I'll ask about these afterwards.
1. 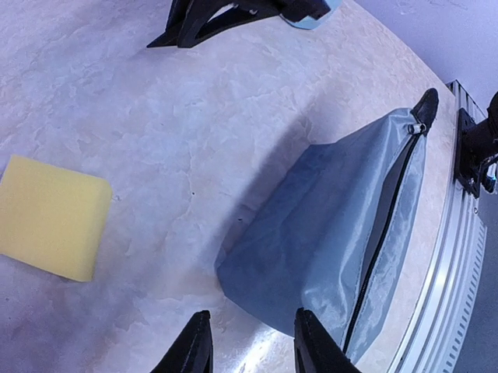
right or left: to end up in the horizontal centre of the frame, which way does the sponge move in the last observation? right
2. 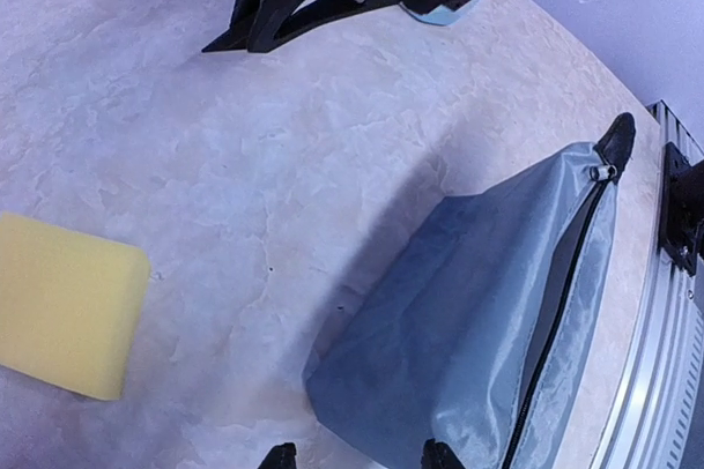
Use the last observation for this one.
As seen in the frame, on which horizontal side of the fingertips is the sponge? left
